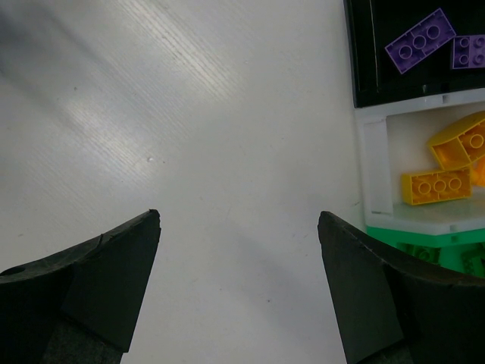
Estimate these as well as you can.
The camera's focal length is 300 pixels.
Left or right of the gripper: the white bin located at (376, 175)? right
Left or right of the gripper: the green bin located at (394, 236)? right
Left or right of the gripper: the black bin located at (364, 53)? right
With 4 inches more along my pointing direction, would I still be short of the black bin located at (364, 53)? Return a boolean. true
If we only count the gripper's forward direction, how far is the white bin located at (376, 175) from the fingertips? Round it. 4 inches
